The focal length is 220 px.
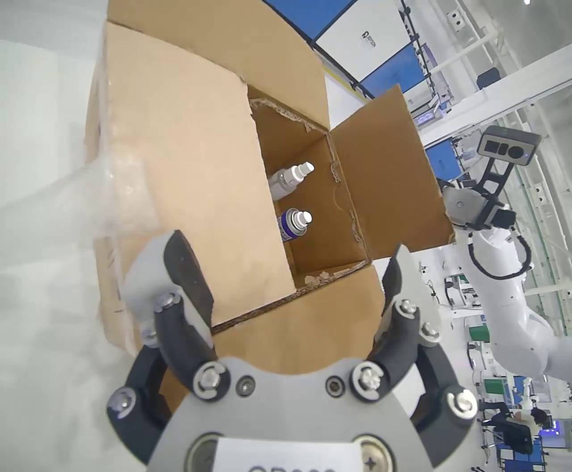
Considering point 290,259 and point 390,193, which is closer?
point 390,193

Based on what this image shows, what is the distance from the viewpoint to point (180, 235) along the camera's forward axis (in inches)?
4.14

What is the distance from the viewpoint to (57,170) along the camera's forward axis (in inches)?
8.57

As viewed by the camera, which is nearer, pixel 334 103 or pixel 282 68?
pixel 282 68

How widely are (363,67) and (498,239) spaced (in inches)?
144.85

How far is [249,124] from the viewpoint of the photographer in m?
0.21

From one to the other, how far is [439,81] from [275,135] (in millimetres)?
6205

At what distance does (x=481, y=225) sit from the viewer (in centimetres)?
27.2

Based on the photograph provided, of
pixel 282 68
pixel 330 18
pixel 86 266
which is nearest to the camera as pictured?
pixel 86 266

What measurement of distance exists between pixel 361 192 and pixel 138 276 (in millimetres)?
335

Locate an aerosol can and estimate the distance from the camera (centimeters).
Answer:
(292, 223), 30.7 centimeters

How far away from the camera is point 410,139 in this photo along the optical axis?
0.30 m

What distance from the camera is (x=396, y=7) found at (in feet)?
7.17

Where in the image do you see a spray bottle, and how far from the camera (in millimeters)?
(290, 176), 318 millimeters

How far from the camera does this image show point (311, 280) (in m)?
0.24

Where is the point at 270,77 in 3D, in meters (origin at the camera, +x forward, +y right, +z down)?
(0.258, -0.025, -0.197)

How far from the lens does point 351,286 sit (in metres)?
0.27

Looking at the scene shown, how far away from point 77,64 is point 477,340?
6930 mm

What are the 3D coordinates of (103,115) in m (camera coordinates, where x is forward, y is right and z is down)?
(0.129, -0.121, -0.078)
